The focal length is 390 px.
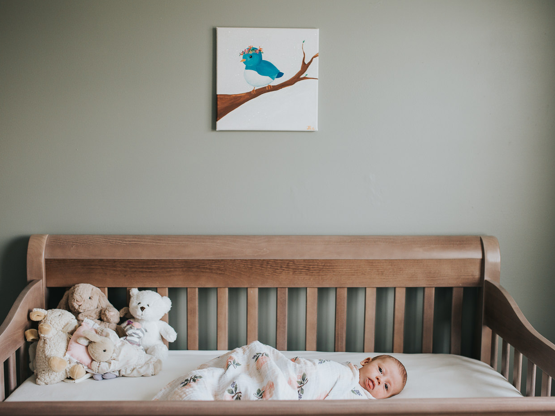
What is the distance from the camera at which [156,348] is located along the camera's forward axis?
1.39 m

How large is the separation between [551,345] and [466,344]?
0.50 metres

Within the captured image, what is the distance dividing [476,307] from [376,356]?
0.51 meters

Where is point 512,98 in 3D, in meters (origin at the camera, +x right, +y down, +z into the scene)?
(0.90, -0.42, 1.53)

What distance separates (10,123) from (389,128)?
144cm

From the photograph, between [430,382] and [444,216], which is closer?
[430,382]

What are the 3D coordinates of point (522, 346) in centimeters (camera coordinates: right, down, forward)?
(78, 44, 125)

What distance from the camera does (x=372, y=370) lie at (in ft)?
4.09

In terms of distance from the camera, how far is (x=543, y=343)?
3.79ft

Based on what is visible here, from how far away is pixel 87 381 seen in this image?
1250 millimetres

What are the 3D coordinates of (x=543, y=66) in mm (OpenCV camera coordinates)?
(1015, -540, 1521)

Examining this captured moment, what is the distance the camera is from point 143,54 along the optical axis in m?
1.47

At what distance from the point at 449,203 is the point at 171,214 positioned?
3.58 feet

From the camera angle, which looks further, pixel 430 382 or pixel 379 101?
pixel 379 101

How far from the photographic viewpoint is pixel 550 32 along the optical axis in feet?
4.97

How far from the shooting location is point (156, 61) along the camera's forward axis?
147 centimetres

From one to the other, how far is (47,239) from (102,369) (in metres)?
0.52

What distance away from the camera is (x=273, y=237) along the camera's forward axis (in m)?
1.47

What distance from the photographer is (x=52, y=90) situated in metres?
1.46

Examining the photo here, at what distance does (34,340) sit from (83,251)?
331 millimetres
